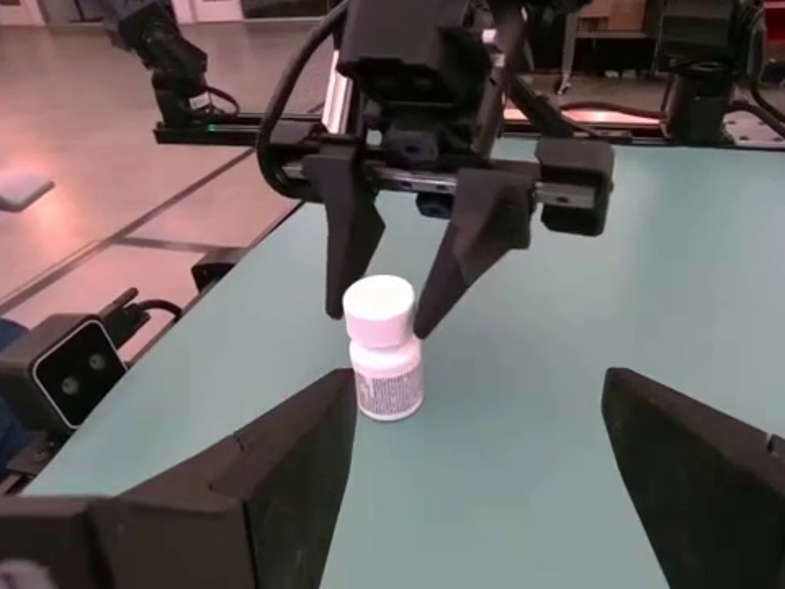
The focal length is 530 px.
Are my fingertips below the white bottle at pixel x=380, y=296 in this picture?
Yes.
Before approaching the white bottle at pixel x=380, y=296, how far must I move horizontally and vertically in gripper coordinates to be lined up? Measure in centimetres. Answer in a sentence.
In the end effector's frame, pointing the fingers straight at the white bottle at pixel x=380, y=296 calls for a shift of 3.3 centimetres left and 2.9 centimetres down.
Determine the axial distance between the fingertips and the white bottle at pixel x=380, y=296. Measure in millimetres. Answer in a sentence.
The gripper's remaining advance to be level with the white bottle at pixel x=380, y=296 is 130 millimetres.
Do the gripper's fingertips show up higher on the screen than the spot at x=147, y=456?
Yes.
